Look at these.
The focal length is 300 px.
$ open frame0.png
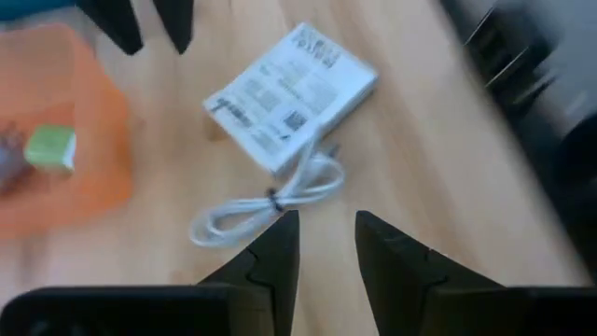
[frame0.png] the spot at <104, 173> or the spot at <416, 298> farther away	The spot at <104, 173>.
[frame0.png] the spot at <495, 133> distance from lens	24.4 centimetres.
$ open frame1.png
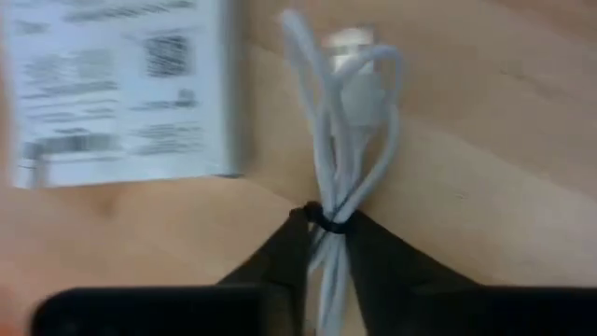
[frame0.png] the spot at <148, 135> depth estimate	26.1 centimetres.
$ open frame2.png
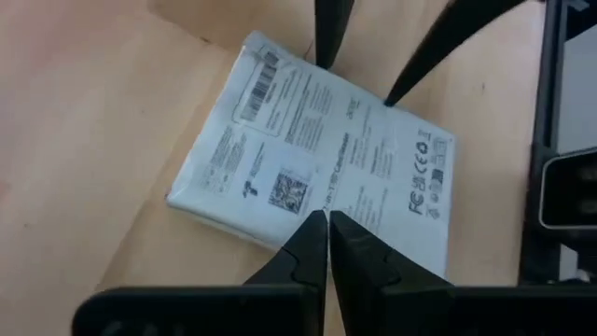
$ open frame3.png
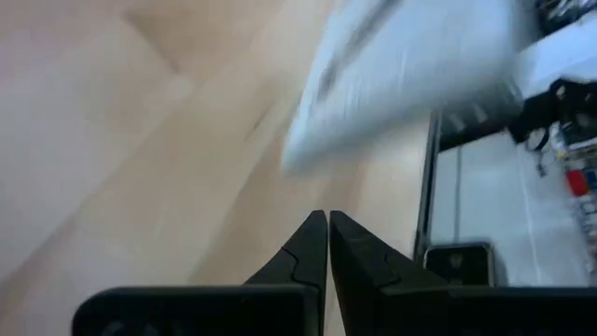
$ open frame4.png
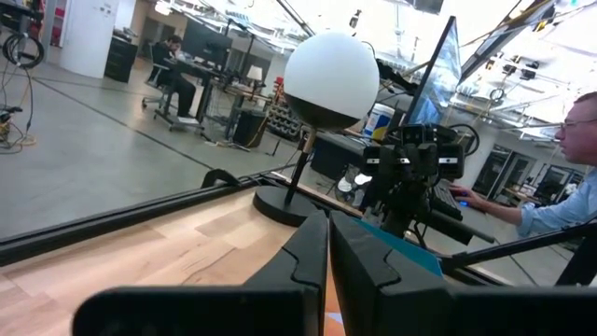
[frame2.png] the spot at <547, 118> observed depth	19.6 centimetres.
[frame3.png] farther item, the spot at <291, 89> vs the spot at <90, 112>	The spot at <291, 89>.
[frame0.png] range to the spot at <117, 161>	23.3 centimetres.
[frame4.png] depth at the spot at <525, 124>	404.5 centimetres.
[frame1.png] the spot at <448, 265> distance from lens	10.4 centimetres.
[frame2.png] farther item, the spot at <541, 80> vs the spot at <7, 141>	The spot at <541, 80>.
